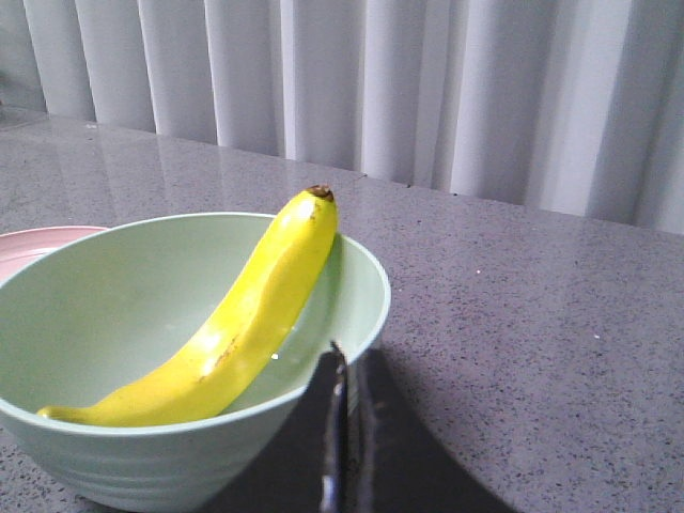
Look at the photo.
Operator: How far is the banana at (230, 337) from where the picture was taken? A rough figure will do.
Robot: 28 cm, roughly.
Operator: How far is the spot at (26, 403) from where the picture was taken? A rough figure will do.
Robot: 24 cm, roughly.
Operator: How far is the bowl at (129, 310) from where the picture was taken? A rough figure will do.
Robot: 32 cm, roughly.
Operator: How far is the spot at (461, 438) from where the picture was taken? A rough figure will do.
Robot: 30 cm, roughly.
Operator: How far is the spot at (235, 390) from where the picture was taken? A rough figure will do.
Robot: 27 cm, roughly.
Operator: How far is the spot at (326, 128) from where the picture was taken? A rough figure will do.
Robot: 76 cm, roughly.
